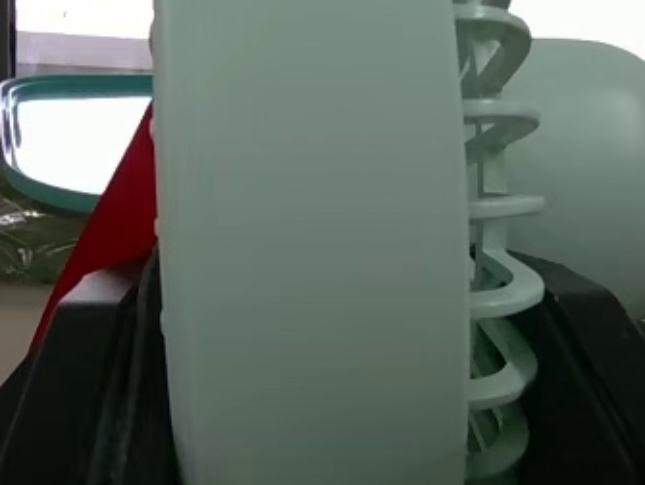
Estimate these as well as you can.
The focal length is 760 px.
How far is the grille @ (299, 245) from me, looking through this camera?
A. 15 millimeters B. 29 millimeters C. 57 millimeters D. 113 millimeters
C.

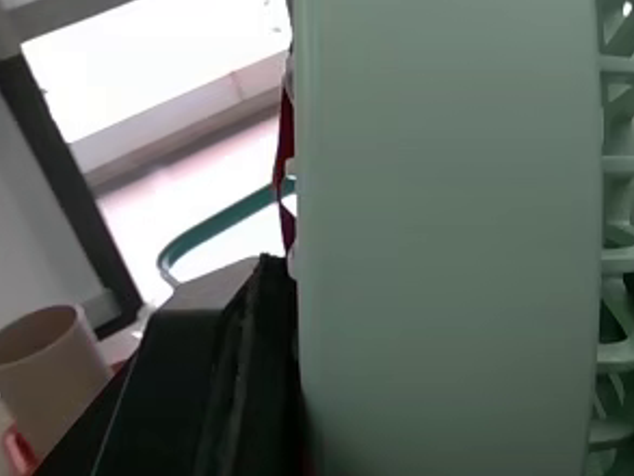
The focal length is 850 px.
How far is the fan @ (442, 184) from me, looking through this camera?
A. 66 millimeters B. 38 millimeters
A.

